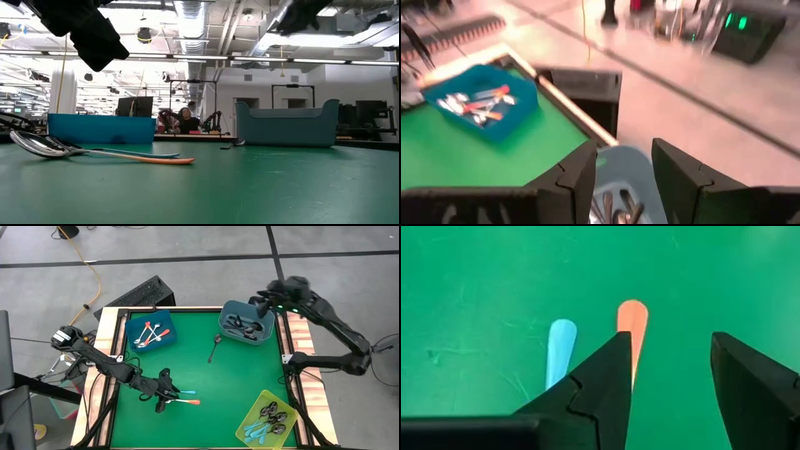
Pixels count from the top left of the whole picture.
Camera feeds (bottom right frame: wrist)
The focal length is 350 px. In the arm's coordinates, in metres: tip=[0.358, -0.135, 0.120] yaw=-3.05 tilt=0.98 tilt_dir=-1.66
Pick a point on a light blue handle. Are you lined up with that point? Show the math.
Light blue handle: pixel (562, 345)
Where the gripper would land, going straight down: (607, 431)
Gap right in the picture ~ -0.033 m
Gap up in the picture ~ 0.051 m
Picture right, in the arm's axes = (cos(yaw), sin(yaw)) = (cos(-3.05), sin(-3.05)) = (-0.996, -0.091)
Picture up, in the arm's axes = (-sin(yaw), cos(yaw)) = (0.091, -0.996)
Move = gap right * picture right + gap up * picture up = -0.033 * (-0.996, -0.091) + 0.051 * (0.091, -0.996) = (0.038, -0.048) m
Goal = tip + move = (0.358, -0.135) + (0.038, -0.048) = (0.396, -0.183) m
Distance to move = sqrt(0.038**2 + (-0.048)**2) = 0.061 m
Lined up (within 0.02 m)? 0.061 >= 0.02, so no
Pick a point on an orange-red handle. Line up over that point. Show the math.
Orange-red handle: pixel (631, 318)
Where the gripper would land, going straight down: (607, 431)
Gap right in the picture ~ 0.013 m
Gap up in the picture ~ 0.077 m
Picture right, in the arm's axes = (cos(yaw), sin(yaw)) = (cos(-3.05), sin(-3.05)) = (-0.996, -0.091)
Picture up, in the arm's axes = (-sin(yaw), cos(yaw)) = (0.091, -0.996)
Move = gap right * picture right + gap up * picture up = 0.013 * (-0.996, -0.091) + 0.077 * (0.091, -0.996) = (-0.006, -0.078) m
Goal = tip + move = (0.358, -0.135) + (-0.006, -0.078) = (0.352, -0.213) m
Distance to move = sqrt((-0.006)**2 + (-0.078)**2) = 0.078 m
Lined up already (within 0.02 m)? 0.078 >= 0.02, so no
